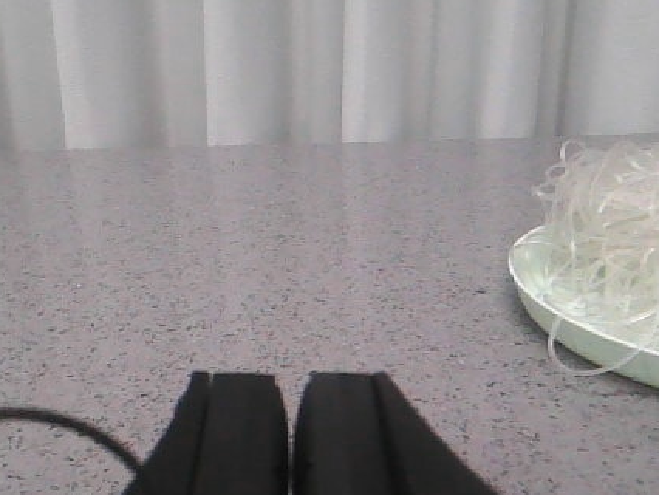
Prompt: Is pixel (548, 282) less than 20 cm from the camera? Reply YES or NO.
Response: NO.

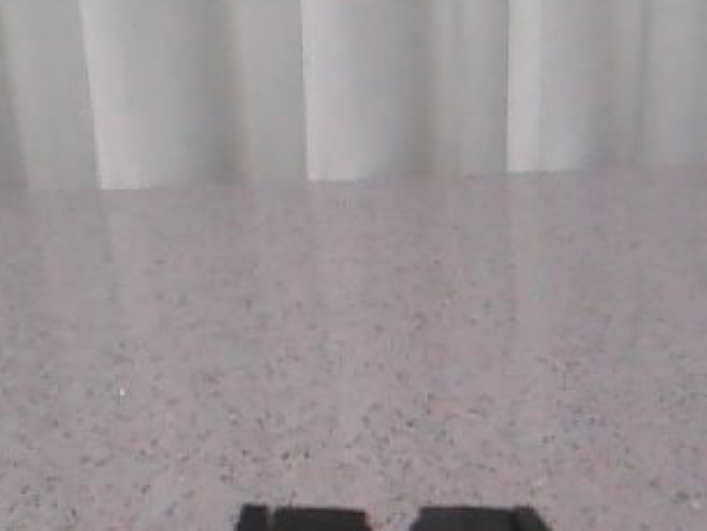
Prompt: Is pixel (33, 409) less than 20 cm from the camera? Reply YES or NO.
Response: NO.

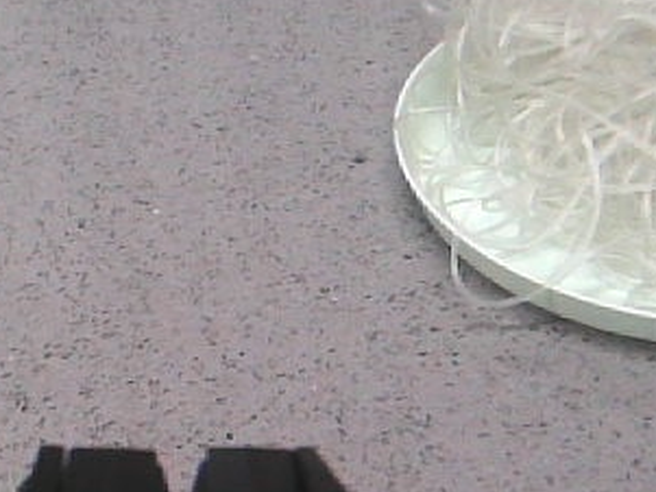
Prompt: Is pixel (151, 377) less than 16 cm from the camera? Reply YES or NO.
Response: NO.

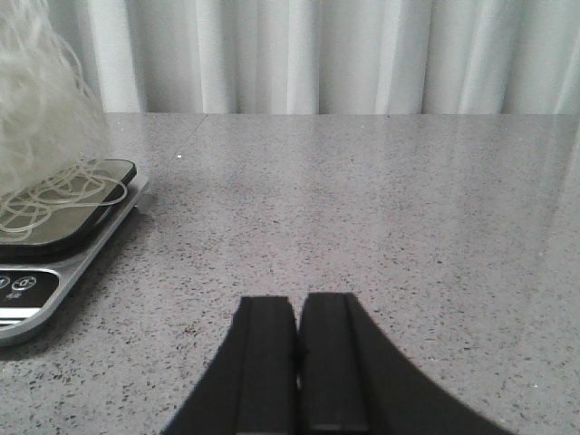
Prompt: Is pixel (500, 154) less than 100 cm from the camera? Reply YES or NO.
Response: YES.

